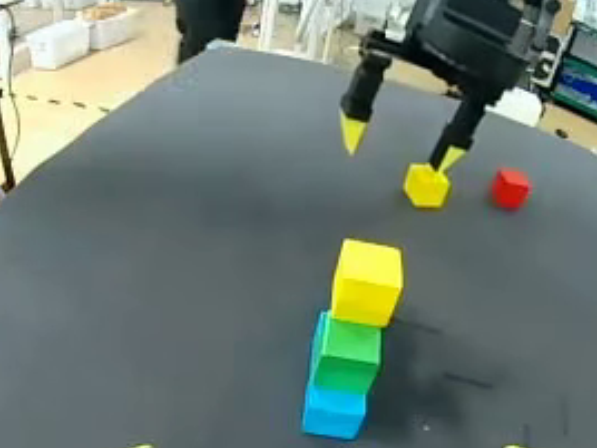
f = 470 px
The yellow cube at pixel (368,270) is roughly 0.032 meters across.
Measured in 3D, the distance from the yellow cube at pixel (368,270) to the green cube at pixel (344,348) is 0.040 meters.
